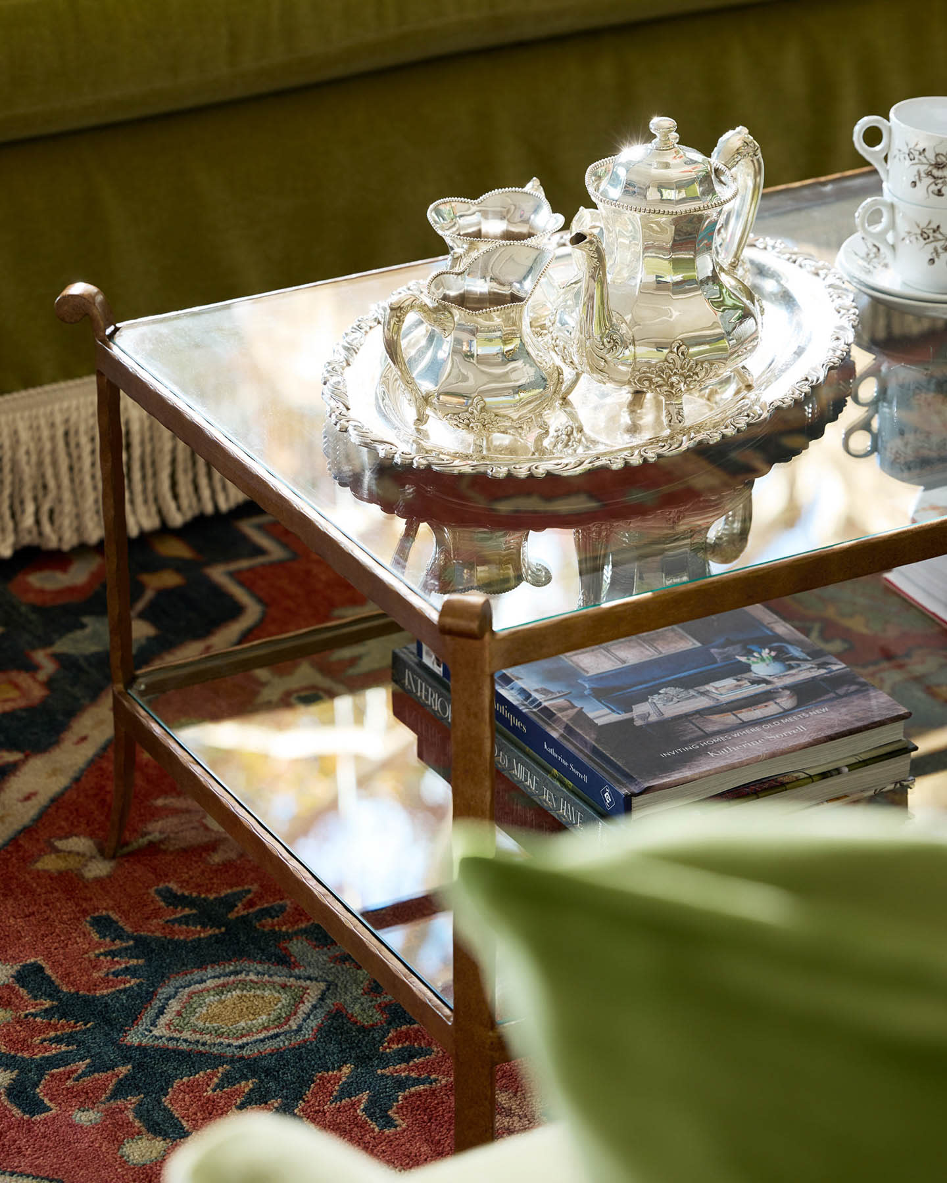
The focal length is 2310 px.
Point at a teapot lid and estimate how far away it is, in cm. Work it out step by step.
Position in the image: (661, 175)
Edge pixels: (586, 173), (732, 179)
Size in pixels = √((732 - 586)² + (179 - 173)²) = 146 px
Real size ≈ 10.0 cm
Distance = focal length · real size / size in pixels = 2310 · 10.0 / 146 = 158.2 cm
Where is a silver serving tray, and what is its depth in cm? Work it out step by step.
Position in the image: (602, 409)
Edge pixels: (341, 428), (852, 338)
Size in pixels = √((852 - 341)² + (428 - 338)²) = 519 px
Real size ≈ 35.7 cm
Distance = focal length · real size / size in pixels = 2310 · 35.7 / 519 = 158.9 cm
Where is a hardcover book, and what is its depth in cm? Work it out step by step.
Position in the image: (569, 801)
Edge pixels: (396, 716), (907, 776)
Size in pixels = √((907 - 396)² + (776 - 716)²) = 515 px
Real size ≈ 37.3 cm
Distance = focal length · real size / size in pixels = 2310 · 37.3 / 515 = 167.3 cm
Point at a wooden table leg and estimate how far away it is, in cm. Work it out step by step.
Position in the image: (112, 535)
Edge pixels: (89, 284), (112, 857)
Size in pixels = √((112 - 89)² + (857 - 284)²) = 573 px
Real size ≈ 44.0 cm
Distance = focal length · real size / size in pixels = 2310 · 44.0 / 573 = 177.4 cm
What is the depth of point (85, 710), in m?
2.045
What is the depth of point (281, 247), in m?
2.354
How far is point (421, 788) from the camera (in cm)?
173.1
